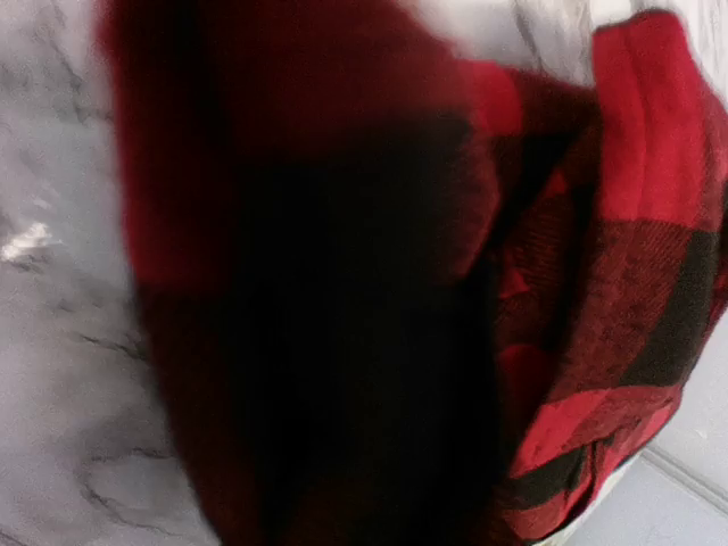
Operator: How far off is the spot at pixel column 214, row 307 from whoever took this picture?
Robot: 6 cm
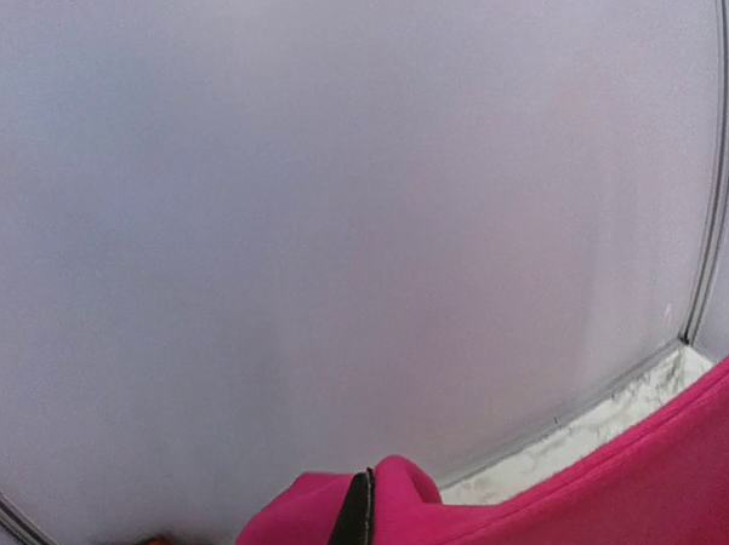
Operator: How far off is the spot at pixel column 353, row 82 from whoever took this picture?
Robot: 30 cm
